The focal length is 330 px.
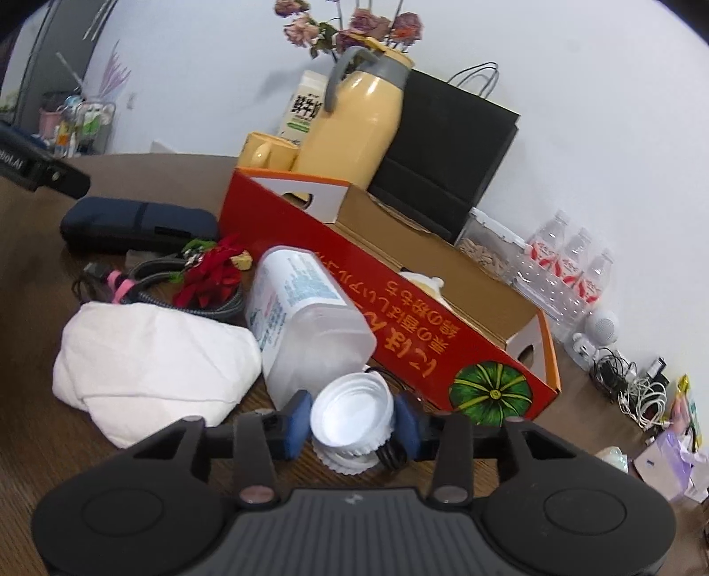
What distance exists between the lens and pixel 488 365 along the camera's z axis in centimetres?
20.9

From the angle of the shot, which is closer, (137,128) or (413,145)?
(413,145)

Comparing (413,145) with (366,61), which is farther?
(413,145)

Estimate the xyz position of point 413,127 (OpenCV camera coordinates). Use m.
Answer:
(0.110, -0.369, 0.548)

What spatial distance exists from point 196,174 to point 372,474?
1.550ft

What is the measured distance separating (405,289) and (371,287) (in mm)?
25

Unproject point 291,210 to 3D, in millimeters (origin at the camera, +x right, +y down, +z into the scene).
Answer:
(-50, -86, 245)

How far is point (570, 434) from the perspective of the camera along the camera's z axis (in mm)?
306

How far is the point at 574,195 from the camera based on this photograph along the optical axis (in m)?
0.53

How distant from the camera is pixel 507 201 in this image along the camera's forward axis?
60.3cm

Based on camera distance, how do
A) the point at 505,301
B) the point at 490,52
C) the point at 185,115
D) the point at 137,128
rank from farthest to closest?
1. the point at 137,128
2. the point at 185,115
3. the point at 490,52
4. the point at 505,301

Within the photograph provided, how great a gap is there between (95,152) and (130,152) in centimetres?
39.2

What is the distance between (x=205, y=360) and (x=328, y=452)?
76mm

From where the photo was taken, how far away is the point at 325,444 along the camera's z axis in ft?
0.43

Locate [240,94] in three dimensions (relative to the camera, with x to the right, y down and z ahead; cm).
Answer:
(-35.5, -69.9, 80.1)

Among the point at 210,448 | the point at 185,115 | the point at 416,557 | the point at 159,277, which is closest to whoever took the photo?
the point at 416,557

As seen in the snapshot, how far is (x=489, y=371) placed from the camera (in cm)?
21.0

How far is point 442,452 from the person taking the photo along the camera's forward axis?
7.4cm

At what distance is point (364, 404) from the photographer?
139 millimetres

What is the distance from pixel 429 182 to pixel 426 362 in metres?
0.44

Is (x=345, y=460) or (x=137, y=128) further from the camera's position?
(x=137, y=128)

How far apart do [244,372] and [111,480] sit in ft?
0.37

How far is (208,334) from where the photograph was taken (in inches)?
6.39
